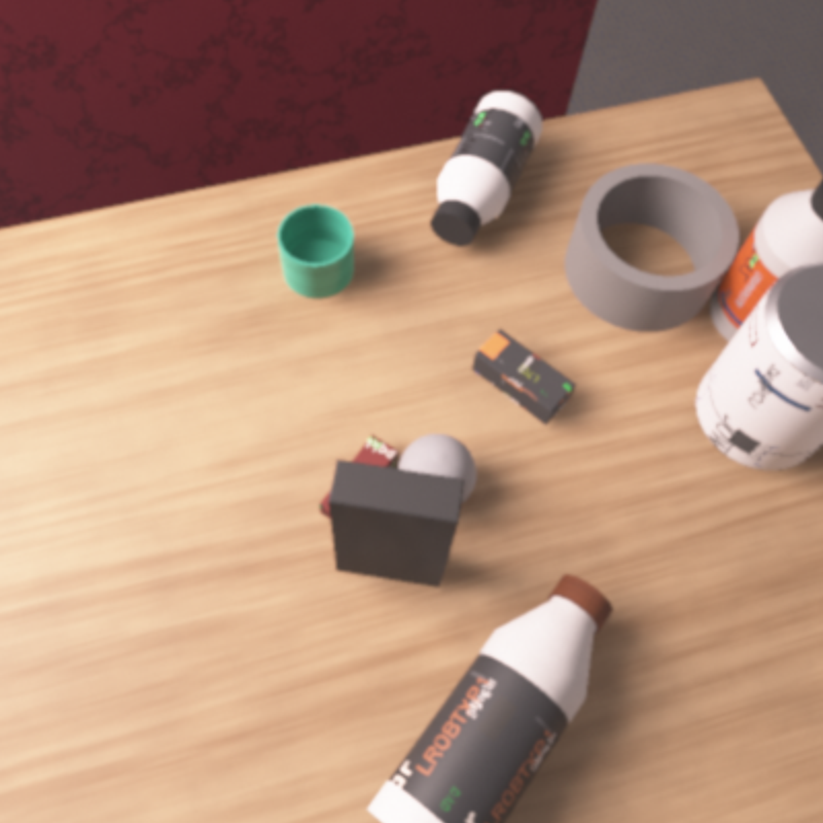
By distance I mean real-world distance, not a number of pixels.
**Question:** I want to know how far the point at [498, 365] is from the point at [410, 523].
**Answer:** approx. 6.2 inches

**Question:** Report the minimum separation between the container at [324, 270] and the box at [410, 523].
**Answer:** approx. 6.2 inches

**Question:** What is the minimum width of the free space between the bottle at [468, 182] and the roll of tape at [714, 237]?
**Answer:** approx. 1.8 inches

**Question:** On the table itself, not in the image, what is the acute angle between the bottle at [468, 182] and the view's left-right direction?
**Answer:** approx. 66 degrees

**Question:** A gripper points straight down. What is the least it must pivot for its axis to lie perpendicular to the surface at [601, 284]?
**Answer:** approx. 90 degrees

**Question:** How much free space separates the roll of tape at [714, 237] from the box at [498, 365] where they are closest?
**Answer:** approx. 2.3 inches

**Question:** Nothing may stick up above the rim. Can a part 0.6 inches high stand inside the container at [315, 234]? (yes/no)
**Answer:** yes

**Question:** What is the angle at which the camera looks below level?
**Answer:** approx. 64 degrees

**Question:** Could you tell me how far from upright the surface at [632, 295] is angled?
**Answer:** approx. 1 degree

